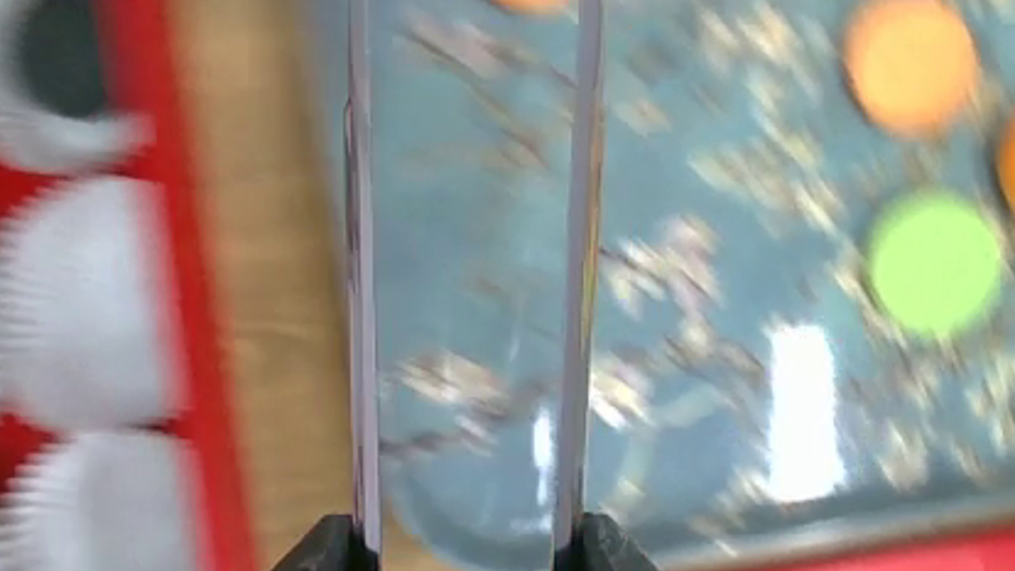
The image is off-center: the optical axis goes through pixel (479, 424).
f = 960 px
Q1. How many centimetres is the orange cookie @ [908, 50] from the camera along each axis? The axes are x right, y forward, z up; give signed x, y, z.
A1. (14.1, 31.1, 12.2)

